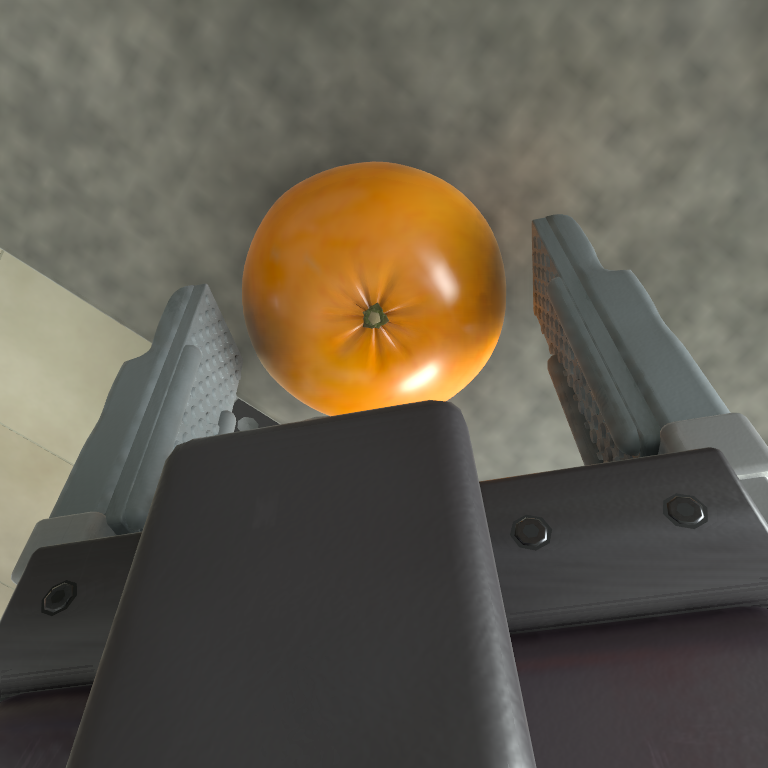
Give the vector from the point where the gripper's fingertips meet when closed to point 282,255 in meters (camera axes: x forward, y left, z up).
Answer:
(-0.019, 0.022, 0.007)

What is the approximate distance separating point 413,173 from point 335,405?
0.063m

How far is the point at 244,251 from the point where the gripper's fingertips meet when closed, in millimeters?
68

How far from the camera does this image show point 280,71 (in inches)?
7.07

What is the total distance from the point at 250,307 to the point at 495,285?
2.52 inches

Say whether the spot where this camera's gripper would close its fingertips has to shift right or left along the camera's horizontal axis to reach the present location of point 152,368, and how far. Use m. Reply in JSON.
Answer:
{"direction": "left", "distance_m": 0.048}

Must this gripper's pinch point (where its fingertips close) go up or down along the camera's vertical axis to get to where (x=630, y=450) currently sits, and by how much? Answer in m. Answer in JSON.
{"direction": "down", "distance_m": 0.035}

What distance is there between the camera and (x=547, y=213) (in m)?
0.192

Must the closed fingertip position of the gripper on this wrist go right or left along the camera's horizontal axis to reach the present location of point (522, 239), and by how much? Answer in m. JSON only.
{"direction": "right", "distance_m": 0.050}

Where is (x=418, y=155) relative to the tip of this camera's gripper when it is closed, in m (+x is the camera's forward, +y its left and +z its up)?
(0.030, -0.014, 0.051)

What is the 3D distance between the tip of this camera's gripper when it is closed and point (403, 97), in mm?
72

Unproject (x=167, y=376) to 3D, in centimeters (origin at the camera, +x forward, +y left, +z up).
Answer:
(12.3, 4.7, 0.2)

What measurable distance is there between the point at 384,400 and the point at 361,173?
57 millimetres

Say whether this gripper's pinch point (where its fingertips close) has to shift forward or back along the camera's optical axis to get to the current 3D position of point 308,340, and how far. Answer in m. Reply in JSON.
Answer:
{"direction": "back", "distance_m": 0.018}

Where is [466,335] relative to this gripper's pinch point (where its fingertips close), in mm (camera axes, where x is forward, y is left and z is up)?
(-15, -23, -12)

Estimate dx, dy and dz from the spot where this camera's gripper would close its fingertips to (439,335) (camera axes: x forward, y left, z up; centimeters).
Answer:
(-1.9, -1.6, -1.3)

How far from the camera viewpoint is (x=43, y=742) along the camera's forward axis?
0.197 ft

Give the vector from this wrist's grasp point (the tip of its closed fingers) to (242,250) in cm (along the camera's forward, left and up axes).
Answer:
(4.4, 4.7, 2.3)

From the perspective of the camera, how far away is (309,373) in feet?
0.470

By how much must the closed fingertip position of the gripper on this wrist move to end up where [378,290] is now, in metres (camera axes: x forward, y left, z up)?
(-0.023, -0.001, -0.002)
